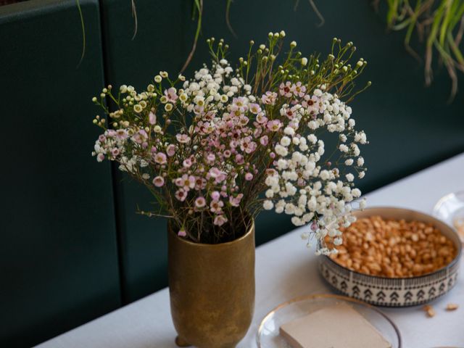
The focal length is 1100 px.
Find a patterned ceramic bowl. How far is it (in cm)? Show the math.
Pixel: (394, 284)
Endpoints: (329, 283), (460, 257)
Span in pixels = √((460 - 329)² + (283 - 257)²) = 134 px
Real span ≈ 14.8 cm
Distance from the camera = focal length × real span / span in pixels = 1100 × 14.8 / 134 = 121.5 cm
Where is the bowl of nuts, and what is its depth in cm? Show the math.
Pixel: (394, 258)
Endpoints: (320, 264), (461, 252)
Span in pixels = √((461 - 320)² + (264 - 252)²) = 142 px
Real span ≈ 16.3 cm
Distance from the camera = focal length × real span / span in pixels = 1100 × 16.3 / 142 = 126.3 cm
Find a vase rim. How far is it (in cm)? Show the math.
Pixel: (217, 244)
Endpoints: (170, 233), (252, 232)
Span in pixels = √((252 - 170)² + (233 - 232)²) = 82 px
Real span ≈ 8.3 cm
Distance from the camera = focal length × real span / span in pixels = 1100 × 8.3 / 82 = 111.3 cm
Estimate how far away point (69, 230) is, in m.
1.215
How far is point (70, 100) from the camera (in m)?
1.156
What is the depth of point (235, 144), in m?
1.047
